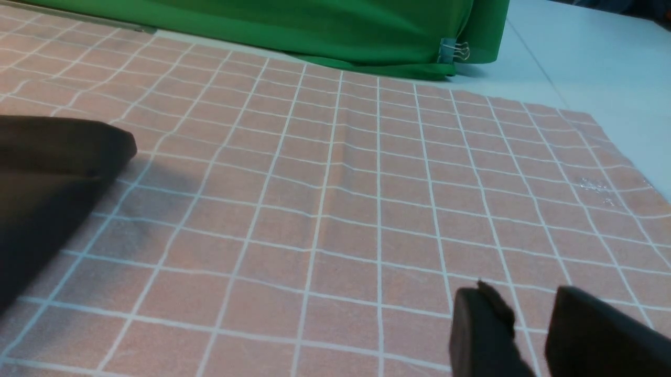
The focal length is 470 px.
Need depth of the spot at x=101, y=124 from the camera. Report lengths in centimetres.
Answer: 36.3 cm
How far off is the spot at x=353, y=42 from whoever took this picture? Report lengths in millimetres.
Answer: 635 mm
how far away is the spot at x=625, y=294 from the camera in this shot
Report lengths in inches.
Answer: 13.6 in
